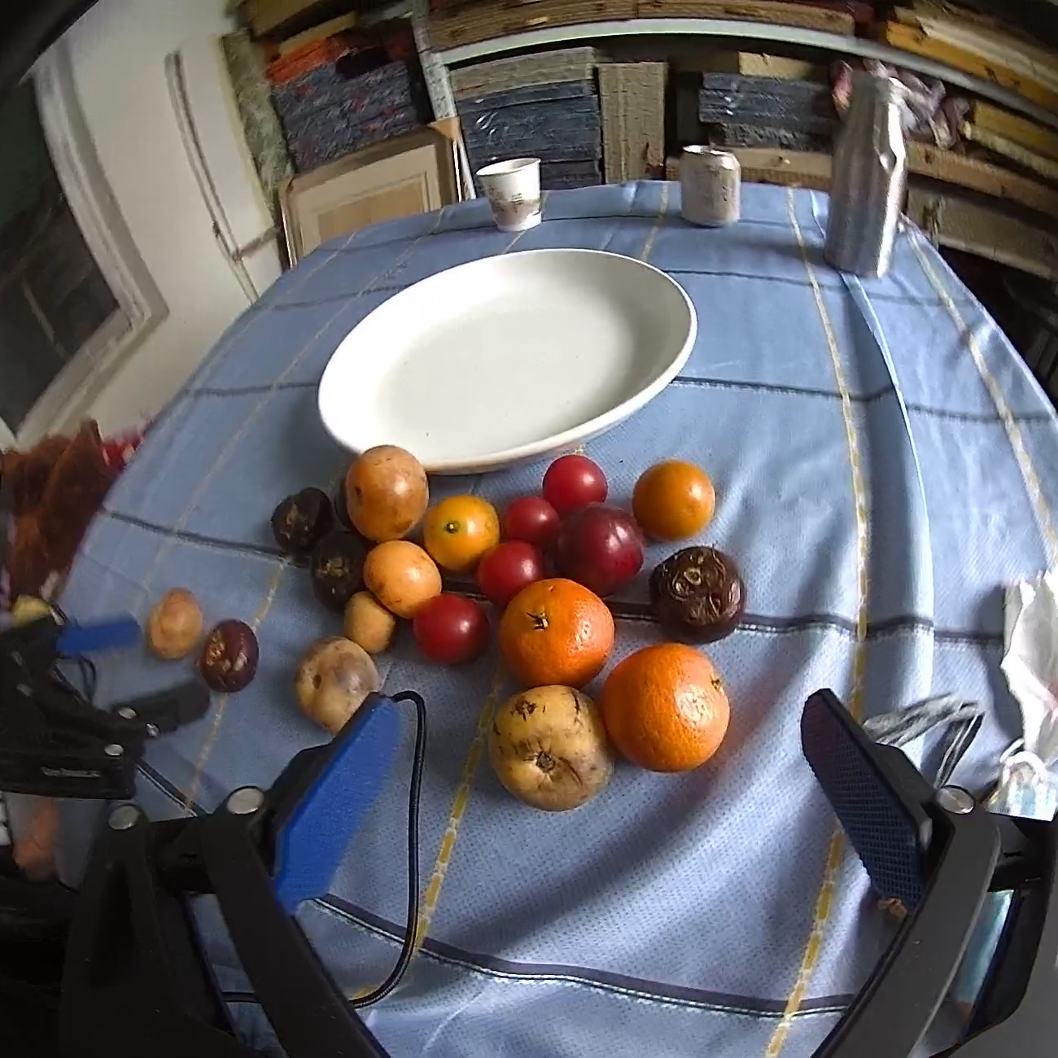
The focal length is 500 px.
Query: If you edit the photo so the paper cup seen at (515, 192) and the metal bottle seen at (865, 180) trade places, would the paper cup seen at (515, 192) then be on the left or right of the metal bottle seen at (865, 180)?
Result: right
Query: With equal real widths, which would appear wider in the image: the orange seen at (666, 705) or the can seen at (710, 184)?
Result: the orange
Query: Is the claim 'the metal bottle seen at (865, 180) is nearer the camera than the yellow-brown fruit seen at (552, 758)' false?
Result: yes
Query: Judging sizes from this photo as if everything were the same distance away, would you overestimate or underestimate the size of the orange seen at (666, 705) relative to the paper cup seen at (515, 192)?
Result: overestimate
Query: To narrow the gap between the can seen at (710, 184) and the paper cup seen at (515, 192) by nudging only the paper cup seen at (515, 192), which side of the paper cup seen at (515, 192) do you touch, left or right, in the camera's view?
Result: left
Query: Was the camera aimed too far right to have the metal bottle seen at (865, 180) centred?
Result: no
